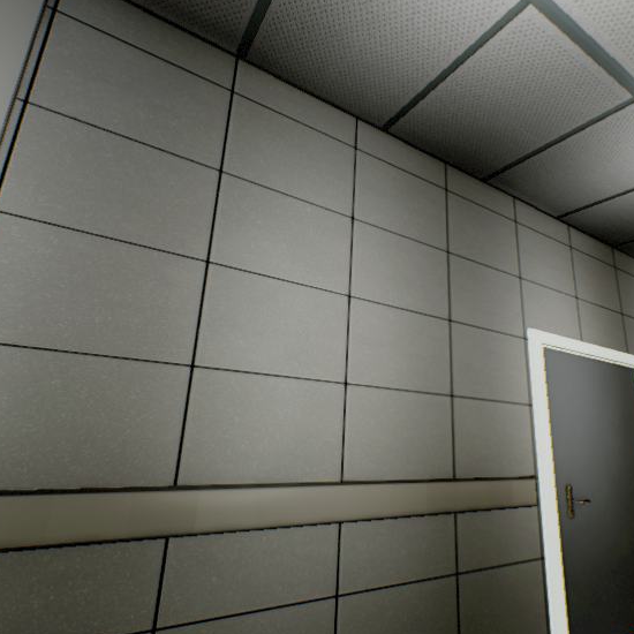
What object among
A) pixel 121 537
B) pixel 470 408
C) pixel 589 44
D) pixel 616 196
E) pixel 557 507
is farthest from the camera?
pixel 616 196

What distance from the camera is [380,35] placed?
181 centimetres

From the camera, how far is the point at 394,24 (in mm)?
1760

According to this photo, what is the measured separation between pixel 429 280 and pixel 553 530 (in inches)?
75.1

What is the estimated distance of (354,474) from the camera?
1.93 meters

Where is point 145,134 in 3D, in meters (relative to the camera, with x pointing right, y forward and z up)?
(-0.80, 1.64, 0.85)

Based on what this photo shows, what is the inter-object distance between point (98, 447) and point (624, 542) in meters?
3.87

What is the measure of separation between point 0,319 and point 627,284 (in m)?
5.15

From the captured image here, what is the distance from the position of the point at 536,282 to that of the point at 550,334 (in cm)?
43

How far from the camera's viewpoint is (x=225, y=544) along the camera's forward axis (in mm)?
1546

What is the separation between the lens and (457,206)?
2.75 metres

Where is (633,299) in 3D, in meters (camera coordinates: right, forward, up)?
(3.27, 4.01, 0.19)

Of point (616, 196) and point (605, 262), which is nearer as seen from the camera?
point (616, 196)

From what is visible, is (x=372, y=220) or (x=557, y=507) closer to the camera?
(x=372, y=220)

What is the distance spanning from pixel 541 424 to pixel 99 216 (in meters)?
3.07

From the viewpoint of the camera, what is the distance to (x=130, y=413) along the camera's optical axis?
4.72 ft

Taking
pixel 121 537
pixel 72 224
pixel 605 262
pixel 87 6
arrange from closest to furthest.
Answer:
pixel 121 537, pixel 72 224, pixel 87 6, pixel 605 262

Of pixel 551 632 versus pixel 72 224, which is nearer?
pixel 72 224

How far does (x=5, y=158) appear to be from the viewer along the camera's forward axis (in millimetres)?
1345

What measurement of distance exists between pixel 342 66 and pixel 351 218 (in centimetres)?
81

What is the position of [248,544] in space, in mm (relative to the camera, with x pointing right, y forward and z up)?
(-300, 1594, -976)

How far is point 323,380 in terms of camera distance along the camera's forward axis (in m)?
1.92

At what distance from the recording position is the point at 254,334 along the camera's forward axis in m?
1.76
